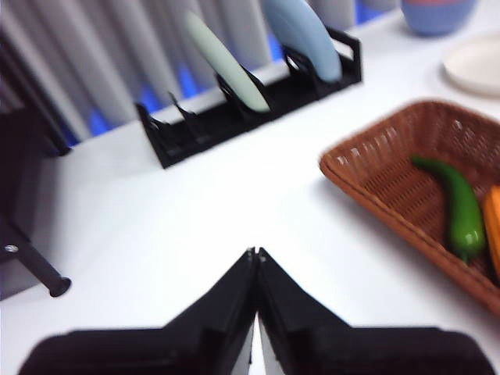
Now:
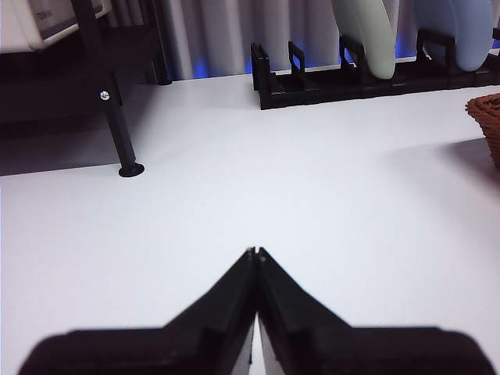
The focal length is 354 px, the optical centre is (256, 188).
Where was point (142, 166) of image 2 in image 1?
[69, 280]
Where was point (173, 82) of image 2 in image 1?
[73, 148]
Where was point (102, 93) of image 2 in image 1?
[8, 246]
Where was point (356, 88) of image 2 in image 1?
[241, 124]
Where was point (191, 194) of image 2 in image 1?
[119, 299]
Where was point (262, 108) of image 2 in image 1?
[163, 166]
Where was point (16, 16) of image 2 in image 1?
out of view
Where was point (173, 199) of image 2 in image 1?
[105, 309]
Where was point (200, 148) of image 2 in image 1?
[116, 236]
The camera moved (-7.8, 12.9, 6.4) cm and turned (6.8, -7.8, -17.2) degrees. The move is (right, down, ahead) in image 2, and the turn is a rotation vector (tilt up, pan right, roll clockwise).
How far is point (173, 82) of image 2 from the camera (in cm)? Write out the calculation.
In image 1: (73, 148)
Lens distortion: small
Without the rotation = (73, 148) rotated by (-6.8, 7.8, 17.2) degrees = (144, 149)
Disparity in y = 149 − 82 = 67 px
Pixels from centre = 149 − 188 = -39 px
Depth = (focal length × move down − pixels from centre × move ahead) ÷ disparity = (354 × 12.9 − (-39) × 6.4) ÷ 67 = (4566.6 − (-249.6)) ÷ 67 = 4816.2 ÷ 67 = 71.9 cm
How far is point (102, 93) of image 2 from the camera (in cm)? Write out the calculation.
In image 1: (8, 246)
Lens distortion: small
Without the rotation = (8, 246) rotated by (-6.8, 7.8, 17.2) degrees = (59, 218)
Disparity in y = 218 − 93 = 125 px
Pixels from centre = 218 − 188 = 30 px
Depth = (focal length × move down − pixels from centre × move ahead) ÷ disparity = (354 × 12.9 − 30 × 6.4) ÷ 125 = (4566.6 − 192) ÷ 125 = 4374.6 ÷ 125 = 35.0 cm
